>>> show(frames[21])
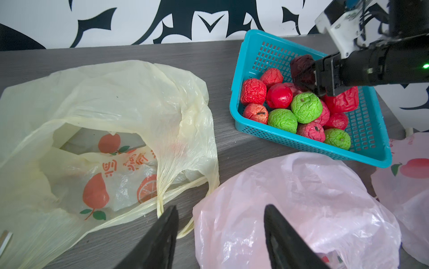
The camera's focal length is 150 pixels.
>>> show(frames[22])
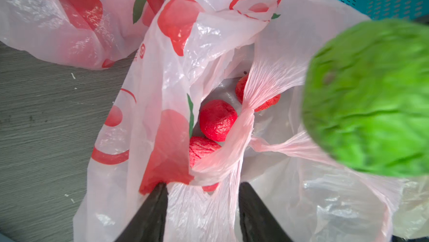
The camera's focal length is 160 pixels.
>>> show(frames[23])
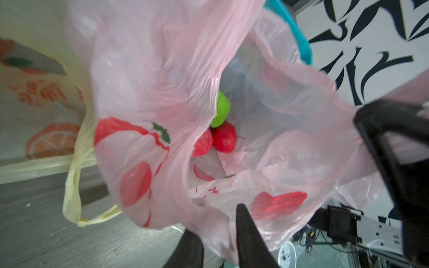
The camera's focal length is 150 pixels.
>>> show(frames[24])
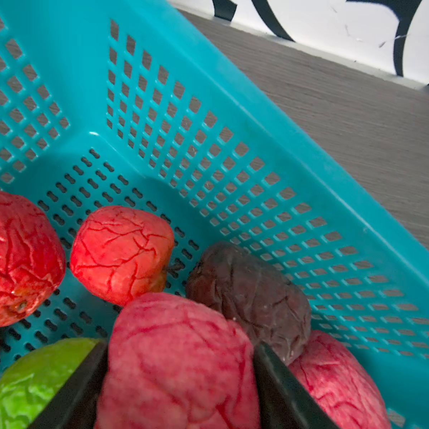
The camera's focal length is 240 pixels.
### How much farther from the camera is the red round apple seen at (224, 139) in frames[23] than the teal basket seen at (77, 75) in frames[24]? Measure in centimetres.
11.1 cm

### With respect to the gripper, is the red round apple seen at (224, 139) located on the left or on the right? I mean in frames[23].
Right

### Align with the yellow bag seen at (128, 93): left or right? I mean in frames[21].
Left

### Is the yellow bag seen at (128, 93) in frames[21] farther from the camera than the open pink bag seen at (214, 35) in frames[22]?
Yes

